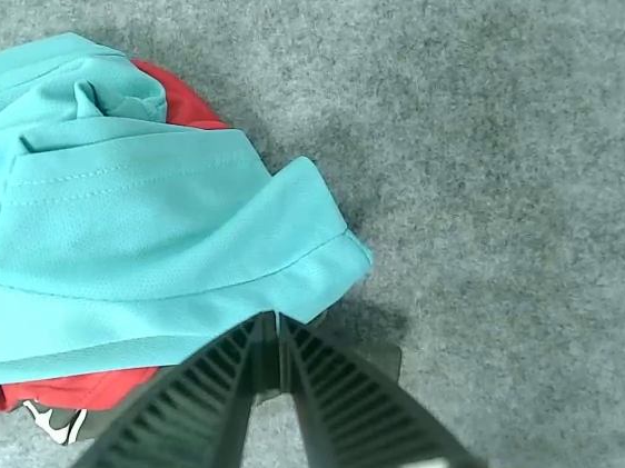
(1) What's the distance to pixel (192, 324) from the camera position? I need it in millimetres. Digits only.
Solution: 191
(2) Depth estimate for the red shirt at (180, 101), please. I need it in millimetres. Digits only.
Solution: 229
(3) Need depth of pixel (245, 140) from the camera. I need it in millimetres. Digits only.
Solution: 235
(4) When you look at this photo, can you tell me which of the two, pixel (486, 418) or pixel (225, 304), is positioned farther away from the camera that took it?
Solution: pixel (486, 418)
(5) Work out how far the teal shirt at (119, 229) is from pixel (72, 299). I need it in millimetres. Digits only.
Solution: 28
